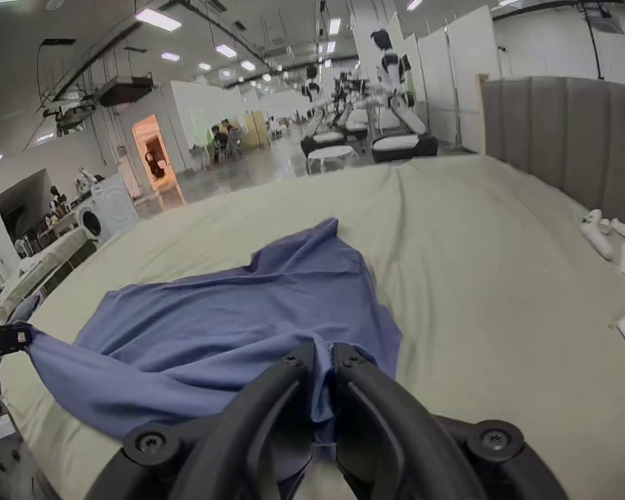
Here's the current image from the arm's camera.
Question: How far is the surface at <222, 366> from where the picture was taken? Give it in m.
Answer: 0.20 m

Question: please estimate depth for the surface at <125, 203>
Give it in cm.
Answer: 231 cm

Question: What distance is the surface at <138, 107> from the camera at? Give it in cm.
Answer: 528 cm

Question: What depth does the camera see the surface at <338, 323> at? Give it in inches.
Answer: 11 in

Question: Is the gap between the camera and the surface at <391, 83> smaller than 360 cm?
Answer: yep

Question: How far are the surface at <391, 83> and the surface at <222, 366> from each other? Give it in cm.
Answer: 248 cm

